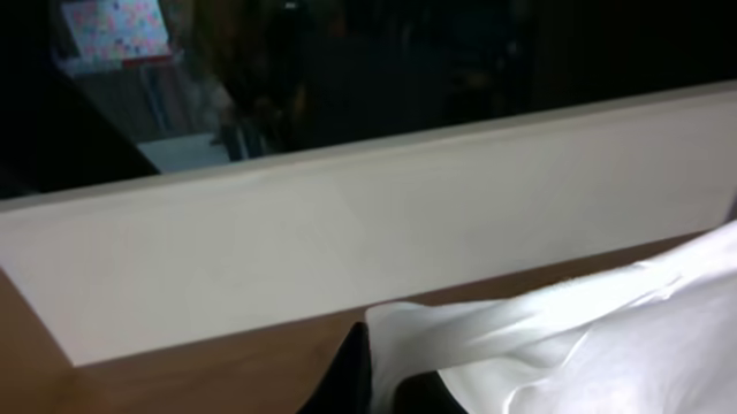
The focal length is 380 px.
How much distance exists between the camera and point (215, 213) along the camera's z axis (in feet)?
2.309

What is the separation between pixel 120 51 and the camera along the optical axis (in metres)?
0.602

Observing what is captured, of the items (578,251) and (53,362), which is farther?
(578,251)

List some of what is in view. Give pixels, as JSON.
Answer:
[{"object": "white fabric", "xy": [576, 334]}]

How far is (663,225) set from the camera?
3.119 ft

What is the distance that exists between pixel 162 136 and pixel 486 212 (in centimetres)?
66.3

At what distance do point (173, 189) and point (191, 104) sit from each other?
0.507ft

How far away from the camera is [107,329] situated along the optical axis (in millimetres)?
770

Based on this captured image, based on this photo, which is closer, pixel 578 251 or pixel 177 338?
pixel 177 338

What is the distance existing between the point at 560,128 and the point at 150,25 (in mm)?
770

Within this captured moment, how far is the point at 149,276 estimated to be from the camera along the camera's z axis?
734mm

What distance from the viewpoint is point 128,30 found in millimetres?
591

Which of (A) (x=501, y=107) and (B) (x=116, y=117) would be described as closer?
(B) (x=116, y=117)

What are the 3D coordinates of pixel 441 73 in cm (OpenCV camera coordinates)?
(13.1, -25.3, 69.9)

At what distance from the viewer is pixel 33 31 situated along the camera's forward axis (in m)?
0.571

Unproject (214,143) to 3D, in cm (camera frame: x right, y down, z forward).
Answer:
(-29.4, -12.1, 69.9)

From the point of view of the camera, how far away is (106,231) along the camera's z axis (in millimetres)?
678

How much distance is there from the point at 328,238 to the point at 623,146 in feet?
2.206
